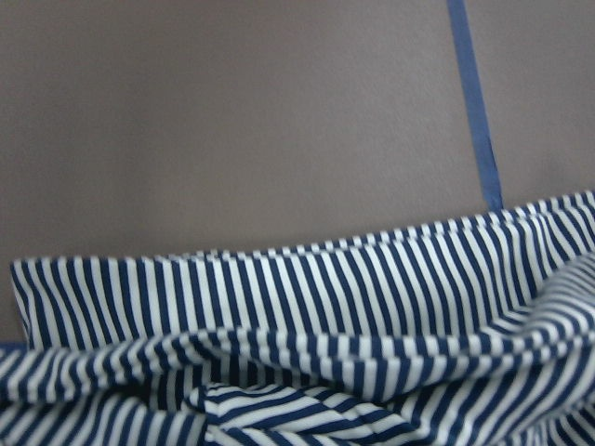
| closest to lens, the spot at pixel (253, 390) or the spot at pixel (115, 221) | The spot at pixel (253, 390). |
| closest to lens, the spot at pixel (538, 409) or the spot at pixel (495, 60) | The spot at pixel (538, 409). |
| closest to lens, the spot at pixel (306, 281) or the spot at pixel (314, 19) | The spot at pixel (306, 281). |
